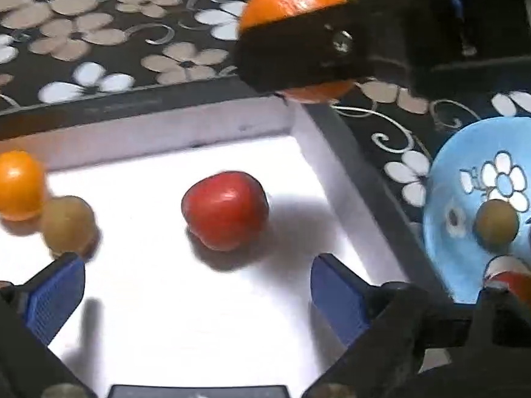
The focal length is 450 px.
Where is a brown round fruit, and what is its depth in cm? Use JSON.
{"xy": [67, 222], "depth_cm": 18.0}
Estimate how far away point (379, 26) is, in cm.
8.1
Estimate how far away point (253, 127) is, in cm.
24.2
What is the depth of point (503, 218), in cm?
18.3
